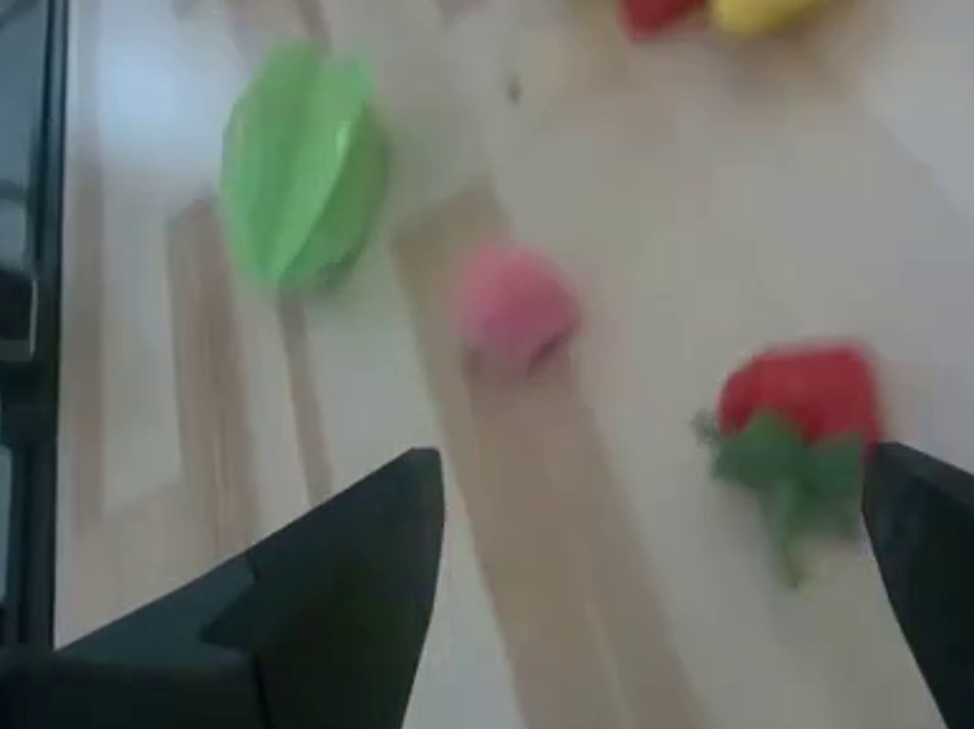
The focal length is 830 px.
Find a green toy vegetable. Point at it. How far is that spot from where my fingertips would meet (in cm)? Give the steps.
Where the fingertips would meet: at (658, 476), depth ≈ 10.9 cm
Green toy vegetable: at (304, 142), depth ≈ 24.1 cm
Forward = object depth − fingertip depth = 24.1 − 10.9 = 13.2 cm
Right of the fingertips ≈ -9.1 cm
Down from the fingertips ≈ -7.5 cm
Straight-line distance = √(forward² + right² + down²) = √(13.2² + (-9.1)² + (-7.5)²) = 17.7 cm
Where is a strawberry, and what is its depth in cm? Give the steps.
Pixel: (791, 430)
Edge pixels: (749, 487), (877, 401)
Apparent size = √((877 − 749)² + (487 − 401)²) = 154 px
Real size ≈ 2.9 cm
Depth = focal length × real size / apparent size = 830 × 2.9 / 154 = 15.6 cm
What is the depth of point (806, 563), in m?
0.165
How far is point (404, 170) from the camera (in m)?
0.267
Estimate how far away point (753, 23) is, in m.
0.207
